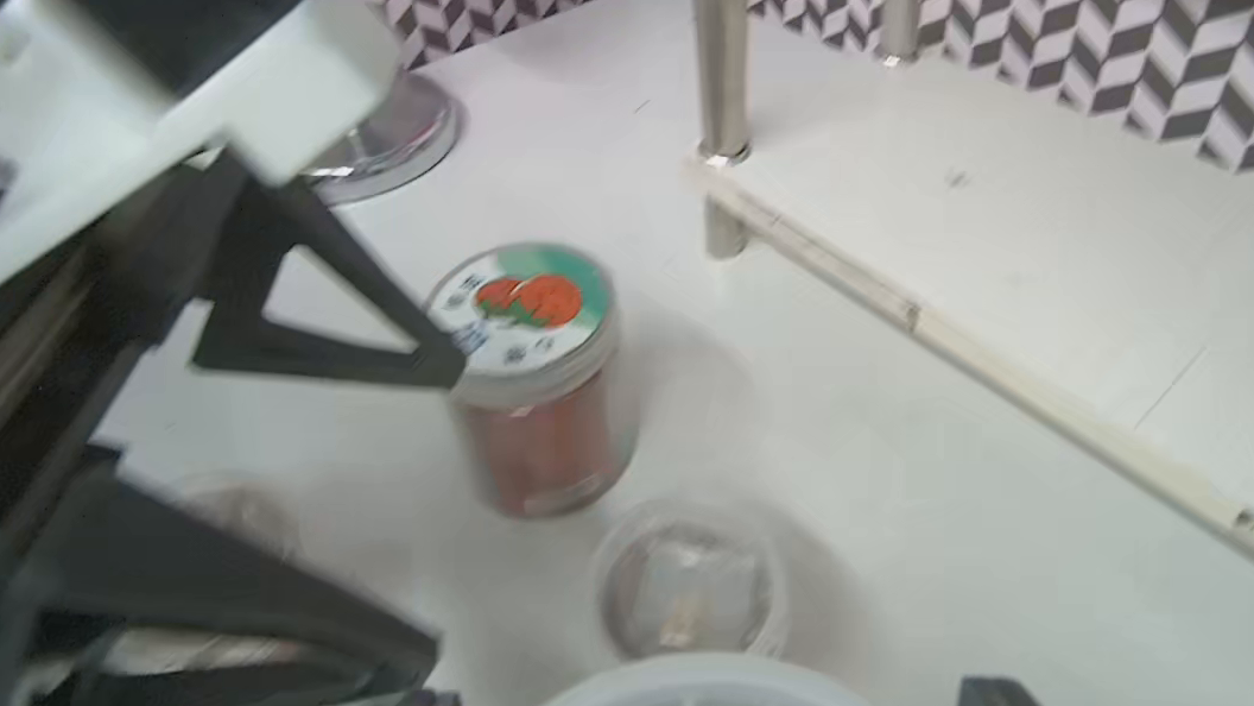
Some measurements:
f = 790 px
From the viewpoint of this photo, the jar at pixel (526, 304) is thirteen inches away.
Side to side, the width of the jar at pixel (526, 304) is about three inches.
